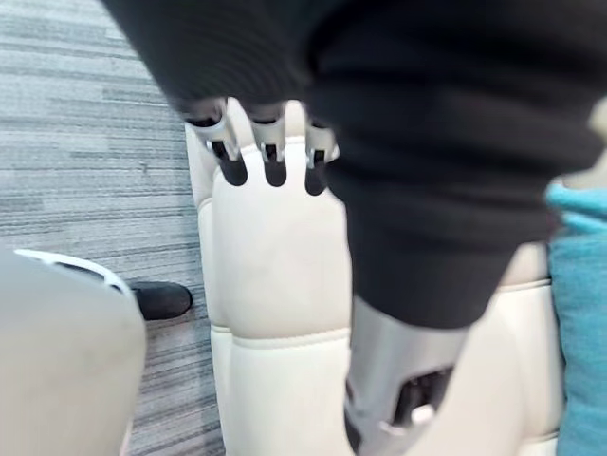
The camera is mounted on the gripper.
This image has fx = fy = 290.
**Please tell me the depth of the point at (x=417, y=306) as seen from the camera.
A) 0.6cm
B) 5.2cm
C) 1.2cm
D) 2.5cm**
B

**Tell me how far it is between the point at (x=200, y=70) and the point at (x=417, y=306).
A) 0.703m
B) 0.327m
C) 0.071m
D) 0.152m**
C

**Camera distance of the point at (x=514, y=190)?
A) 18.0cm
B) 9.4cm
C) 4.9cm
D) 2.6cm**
C

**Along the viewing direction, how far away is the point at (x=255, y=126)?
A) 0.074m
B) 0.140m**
B

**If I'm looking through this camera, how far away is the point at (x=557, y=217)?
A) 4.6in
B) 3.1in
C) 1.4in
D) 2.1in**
D

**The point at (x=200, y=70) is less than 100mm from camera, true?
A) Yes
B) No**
A

